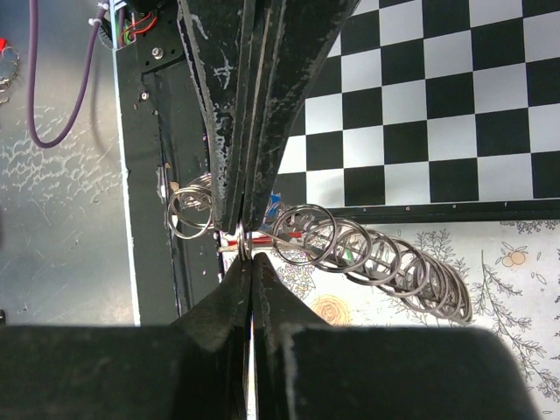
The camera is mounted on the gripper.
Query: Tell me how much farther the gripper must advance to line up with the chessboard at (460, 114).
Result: Roughly 17.7 cm
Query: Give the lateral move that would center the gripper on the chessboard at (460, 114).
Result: Right by 16.8 cm
